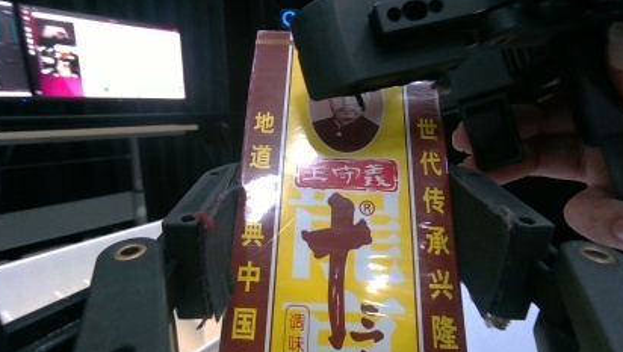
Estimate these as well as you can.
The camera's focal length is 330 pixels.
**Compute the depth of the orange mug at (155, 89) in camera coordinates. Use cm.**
There isn't an orange mug in this view.

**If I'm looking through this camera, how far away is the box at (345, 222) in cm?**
The box at (345, 222) is at a depth of 8 cm.

